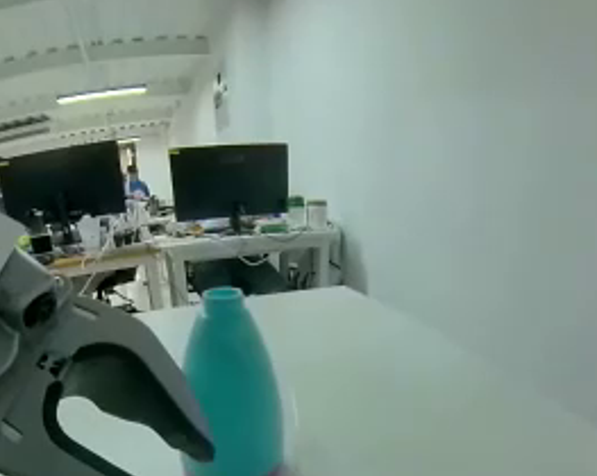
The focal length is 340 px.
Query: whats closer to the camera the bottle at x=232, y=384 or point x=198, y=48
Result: bottle at x=232, y=384
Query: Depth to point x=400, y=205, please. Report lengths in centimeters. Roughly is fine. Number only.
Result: 155
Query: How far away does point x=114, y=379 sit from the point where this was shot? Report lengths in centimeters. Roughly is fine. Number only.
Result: 16
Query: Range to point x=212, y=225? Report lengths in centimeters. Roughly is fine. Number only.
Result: 180
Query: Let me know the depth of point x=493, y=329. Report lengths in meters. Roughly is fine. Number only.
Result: 1.13
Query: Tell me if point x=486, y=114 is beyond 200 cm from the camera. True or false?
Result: false
